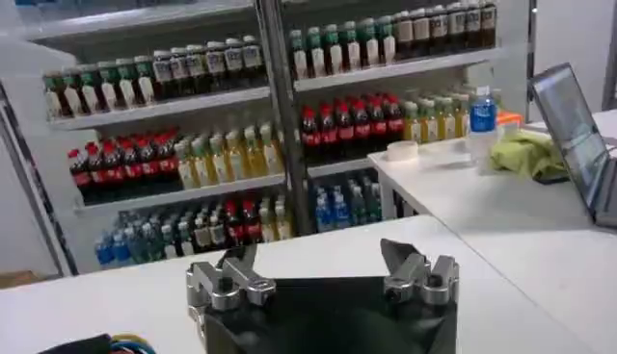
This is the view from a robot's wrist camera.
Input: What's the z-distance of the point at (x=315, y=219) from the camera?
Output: 139.1 cm
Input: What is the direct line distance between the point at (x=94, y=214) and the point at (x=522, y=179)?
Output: 152.6 cm
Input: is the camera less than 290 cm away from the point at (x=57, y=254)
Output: yep
